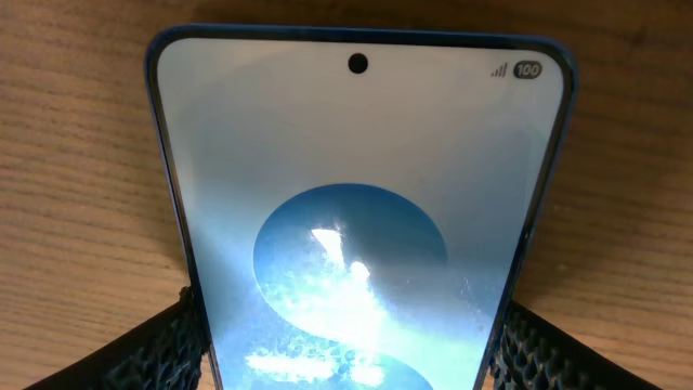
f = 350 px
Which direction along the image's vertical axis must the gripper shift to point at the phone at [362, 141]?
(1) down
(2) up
2
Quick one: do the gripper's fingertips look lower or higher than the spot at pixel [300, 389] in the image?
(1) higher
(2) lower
1
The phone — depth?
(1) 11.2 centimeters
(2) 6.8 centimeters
2
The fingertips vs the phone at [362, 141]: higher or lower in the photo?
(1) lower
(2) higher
1
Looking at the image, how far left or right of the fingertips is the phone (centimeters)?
Right: 0.3 centimeters
